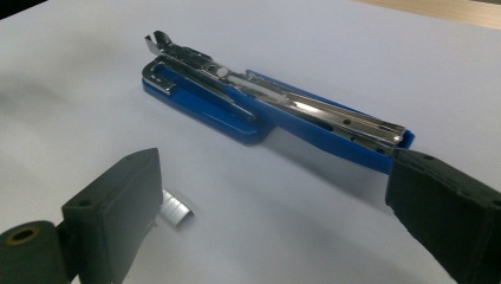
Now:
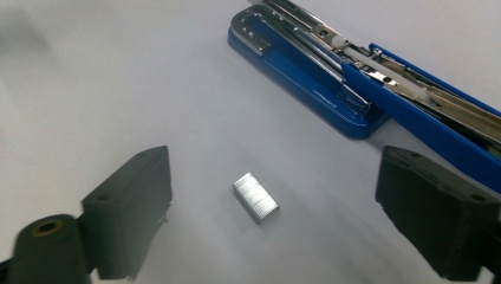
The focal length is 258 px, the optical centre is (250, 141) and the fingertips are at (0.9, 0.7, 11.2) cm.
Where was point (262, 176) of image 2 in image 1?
[176, 189]
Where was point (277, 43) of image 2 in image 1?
[180, 82]
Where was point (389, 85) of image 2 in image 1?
[260, 98]
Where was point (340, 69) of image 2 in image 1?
[227, 92]
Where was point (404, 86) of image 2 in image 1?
[271, 96]
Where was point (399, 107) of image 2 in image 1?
[270, 112]
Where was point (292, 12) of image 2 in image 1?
[187, 56]
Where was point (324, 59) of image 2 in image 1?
[216, 88]
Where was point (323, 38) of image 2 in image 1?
[211, 72]
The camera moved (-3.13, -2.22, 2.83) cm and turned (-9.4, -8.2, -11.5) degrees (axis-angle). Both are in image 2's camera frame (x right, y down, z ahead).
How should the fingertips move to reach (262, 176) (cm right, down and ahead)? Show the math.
In image 1: (176, 189)
Lens distortion: small
Without the rotation = (176, 189) rotated by (9.4, 8.2, 11.5) degrees = (212, 134)
Disparity in x = 212 - 262 = -50 px
Pixels from centre = 212 - 250 = -38 px
Depth = (focal length × move right - pixels from centre × move ahead) / disparity = (258 × (-3.13) - (-38) × 2.83) / (-50) = (-807.54 - (-107.54)) / (-50) = -700 / (-50) = 14.0 cm
Right of the camera = (x - centre x) × depth / focal length = (262 - 250) × 14.0 / 258 = 0.7 cm
Down from the camera = (y - centre y) × depth / focal length = (176 - 141) × 14.0 / 258 = 1.9 cm
From the fingertips = (right, down, depth) - fingertips = (0.7, 1.9, 14.0) - (0.9, 0.7, 11.2) = (-0.2, 1.2, 2.8) cm
Between the fingers? no
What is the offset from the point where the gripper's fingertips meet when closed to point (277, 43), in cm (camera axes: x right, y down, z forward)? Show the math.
In image 1: (180, 82)
Lens distortion: small
Without the rotation = (180, 82) rotated by (9.4, 8.2, 11.5) degrees = (233, 28)
Disparity in x = 233 - 277 = -44 px
Pixels from centre = 233 - 250 = -17 px
Depth = (focal length × move right - pixels from centre × move ahead) / disparity = (258 × (-3.13) - (-17) × 2.83) / (-44) = (-807.54 - (-48.11)) / (-44) = -759.43 / (-44) = 17.3 cm
Right of the camera = (x - centre x) × depth / focal length = (277 - 250) × 17.3 / 258 = 1.8 cm
Down from the camera = (y - centre y) × depth / focal length = (43 - 141) × 17.3 / 258 = -6.6 cm
From the fingertips = (right, down, depth) - fingertips = (1.8, -6.6, 17.3) - (0.9, 0.7, 11.2) = (0.9, -7.3, 6.1) cm
Between the fingers? no
